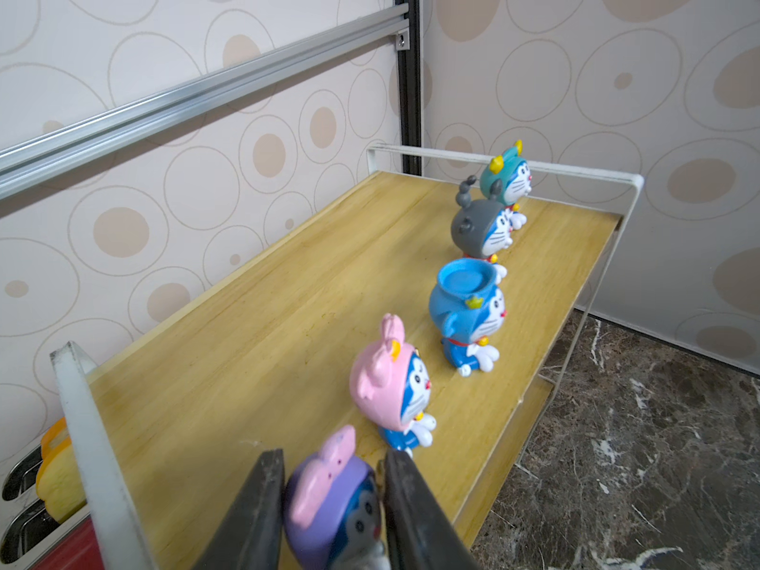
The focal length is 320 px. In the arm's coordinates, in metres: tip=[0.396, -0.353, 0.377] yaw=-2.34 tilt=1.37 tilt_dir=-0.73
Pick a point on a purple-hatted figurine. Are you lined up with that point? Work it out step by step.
Purple-hatted figurine: pixel (335, 509)
Where the gripper would land if lowered straight down: (333, 464)
Gap right in the image: about 0.003 m
Gap up in the image: about -0.014 m
Image right, in the arm's axes = (cos(yaw), sin(yaw)) = (cos(-2.34), sin(-2.34)) = (-0.696, -0.718)
Image up, in the arm's axes = (-sin(yaw), cos(yaw)) = (0.718, -0.696)
Move = gap right * image right + gap up * image up = 0.003 * (-0.696, -0.718) + (-0.014) * (0.718, -0.696) = (-0.012, 0.008) m
New position = tip + move = (0.396, -0.353) + (-0.012, 0.008) = (0.384, -0.345) m
Length of the move = sqrt((-0.012)^2 + 0.008^2) = 0.014 m
Lined up (within 0.02 m)? 0.014 < 0.02, so yes
